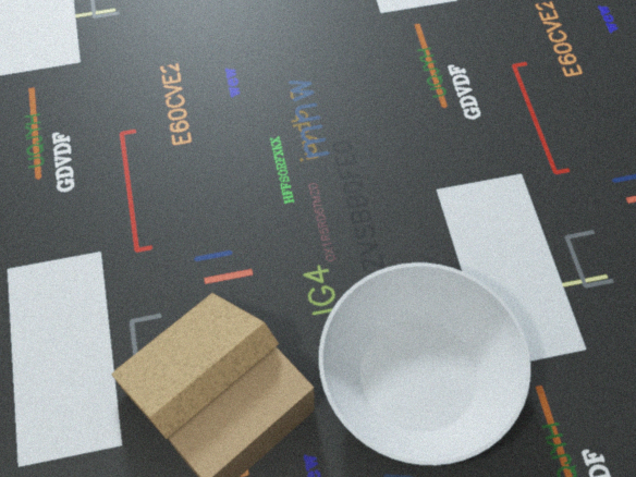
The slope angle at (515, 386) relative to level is 59 deg.
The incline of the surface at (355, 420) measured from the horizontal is 56 deg.
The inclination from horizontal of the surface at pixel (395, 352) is 0 deg.
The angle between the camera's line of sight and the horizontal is 63 deg.
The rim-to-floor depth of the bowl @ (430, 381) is 3.8 centimeters.
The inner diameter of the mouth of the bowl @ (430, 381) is 14.8 centimeters.
